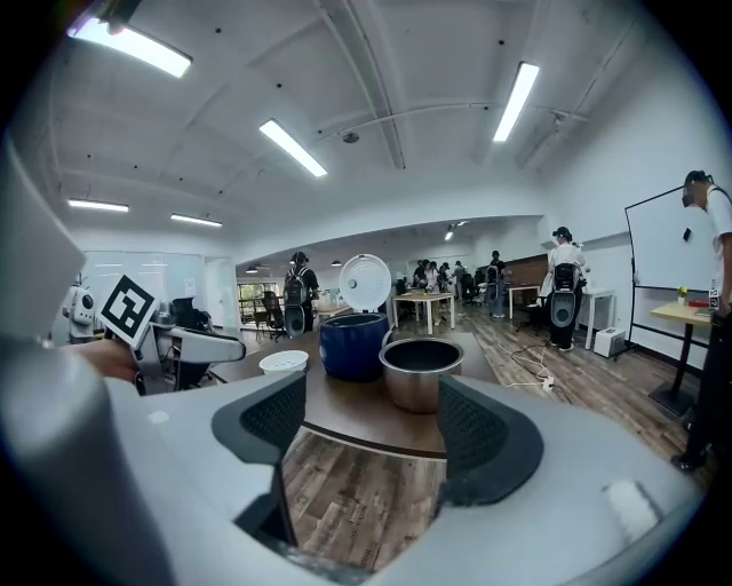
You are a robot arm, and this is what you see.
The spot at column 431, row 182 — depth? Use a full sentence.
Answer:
From the viewpoint of this photo, the spot at column 431, row 182 is 2.9 m away.
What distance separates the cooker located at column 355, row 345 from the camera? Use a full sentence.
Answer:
Looking through the camera, the cooker located at column 355, row 345 is about 0.5 m away.
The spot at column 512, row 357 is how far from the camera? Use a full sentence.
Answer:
The camera is separated from the spot at column 512, row 357 by 1.7 m.
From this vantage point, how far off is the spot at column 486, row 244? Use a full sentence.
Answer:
The spot at column 486, row 244 is at a depth of 4.6 m.
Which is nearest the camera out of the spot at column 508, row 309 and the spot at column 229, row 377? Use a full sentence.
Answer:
Of the spot at column 508, row 309 and the spot at column 229, row 377, the lower depth value goes to the spot at column 229, row 377.
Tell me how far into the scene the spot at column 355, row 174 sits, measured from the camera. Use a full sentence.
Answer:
The z-distance from the camera to the spot at column 355, row 174 is 3.3 m.
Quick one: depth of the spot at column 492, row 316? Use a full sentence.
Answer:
Measured from the camera, the spot at column 492, row 316 is 3.6 m away.
